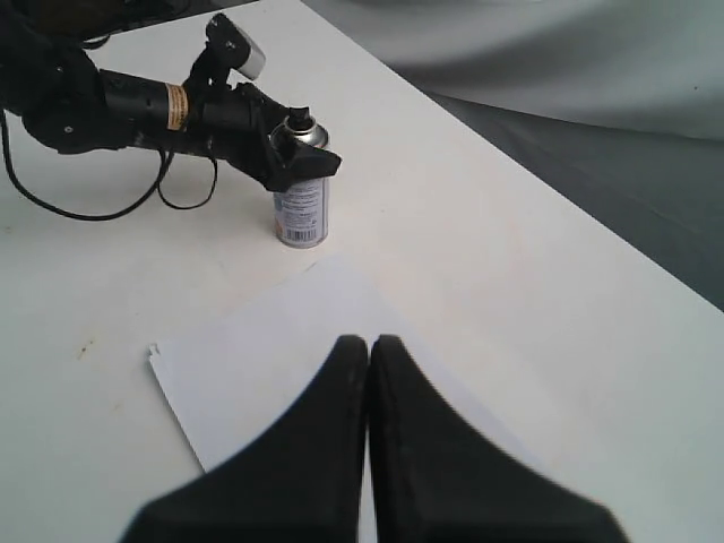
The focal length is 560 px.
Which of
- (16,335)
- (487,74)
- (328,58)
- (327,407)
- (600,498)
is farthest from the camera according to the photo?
(487,74)

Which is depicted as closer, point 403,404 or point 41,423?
point 403,404

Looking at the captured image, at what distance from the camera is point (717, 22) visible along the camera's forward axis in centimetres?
71.4

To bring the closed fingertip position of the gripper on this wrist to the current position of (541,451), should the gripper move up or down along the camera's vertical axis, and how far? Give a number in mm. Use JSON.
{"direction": "down", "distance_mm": 139}

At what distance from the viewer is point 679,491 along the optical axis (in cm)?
46.4

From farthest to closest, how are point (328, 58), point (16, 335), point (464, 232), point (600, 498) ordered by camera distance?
1. point (328, 58)
2. point (464, 232)
3. point (16, 335)
4. point (600, 498)

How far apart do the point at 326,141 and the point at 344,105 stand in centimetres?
27.9

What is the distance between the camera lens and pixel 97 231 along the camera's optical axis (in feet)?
2.014

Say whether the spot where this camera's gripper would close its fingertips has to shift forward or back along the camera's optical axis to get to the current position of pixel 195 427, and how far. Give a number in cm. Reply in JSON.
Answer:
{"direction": "forward", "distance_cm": 35.1}

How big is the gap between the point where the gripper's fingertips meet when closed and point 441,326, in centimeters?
44.7

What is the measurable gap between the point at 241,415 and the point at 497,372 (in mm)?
237

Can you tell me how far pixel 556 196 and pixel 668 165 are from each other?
0.279 m

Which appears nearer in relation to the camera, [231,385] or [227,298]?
[231,385]

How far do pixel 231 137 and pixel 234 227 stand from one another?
144mm

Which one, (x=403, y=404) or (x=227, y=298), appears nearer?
(x=403, y=404)

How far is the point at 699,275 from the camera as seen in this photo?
876 millimetres

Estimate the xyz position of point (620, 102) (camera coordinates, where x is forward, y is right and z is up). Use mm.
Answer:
(867, 399, 226)

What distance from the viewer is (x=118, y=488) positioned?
43.8 cm

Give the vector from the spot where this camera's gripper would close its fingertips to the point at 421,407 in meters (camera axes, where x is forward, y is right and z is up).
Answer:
(-0.035, 0.008, 0.009)

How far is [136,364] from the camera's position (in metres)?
0.509

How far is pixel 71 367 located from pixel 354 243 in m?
0.300

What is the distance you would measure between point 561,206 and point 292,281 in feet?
1.133

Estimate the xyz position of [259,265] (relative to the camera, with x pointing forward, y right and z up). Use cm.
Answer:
(59.6, -10.9, -1.8)

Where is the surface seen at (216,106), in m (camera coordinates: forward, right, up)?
(0.492, -0.127, 0.125)

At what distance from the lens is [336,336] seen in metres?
0.540

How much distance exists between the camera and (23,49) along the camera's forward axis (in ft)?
1.304

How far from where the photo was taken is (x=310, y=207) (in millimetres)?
572
